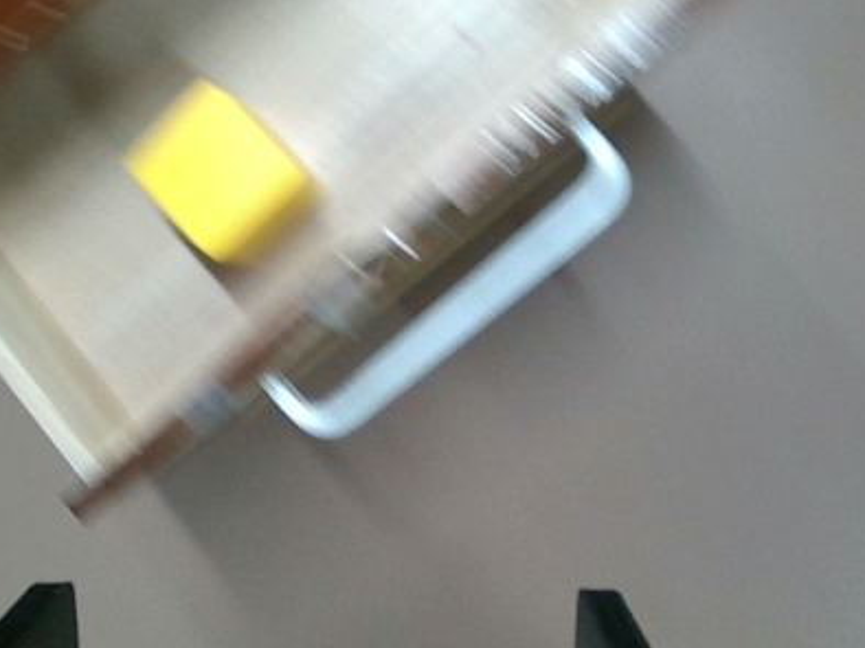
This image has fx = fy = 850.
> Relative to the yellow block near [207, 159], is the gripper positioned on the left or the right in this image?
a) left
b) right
b
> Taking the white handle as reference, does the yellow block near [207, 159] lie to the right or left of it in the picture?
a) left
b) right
a
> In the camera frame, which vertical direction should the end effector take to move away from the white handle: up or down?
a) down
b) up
a
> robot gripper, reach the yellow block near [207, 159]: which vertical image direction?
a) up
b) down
a
